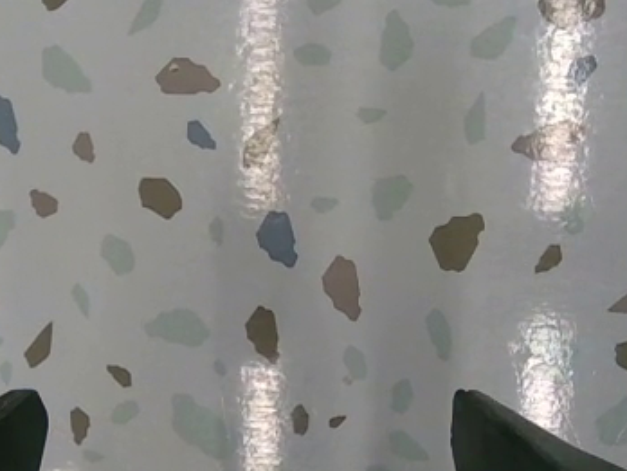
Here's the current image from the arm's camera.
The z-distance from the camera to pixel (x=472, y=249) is 222 millimeters.
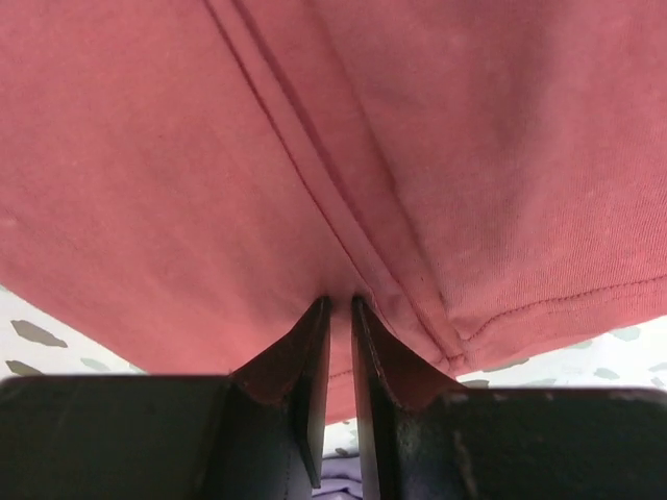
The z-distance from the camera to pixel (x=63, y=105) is 98 millimeters.
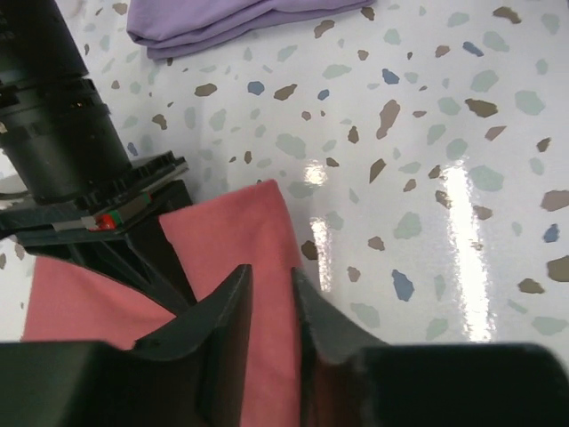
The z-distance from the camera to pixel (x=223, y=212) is 191 millimeters.
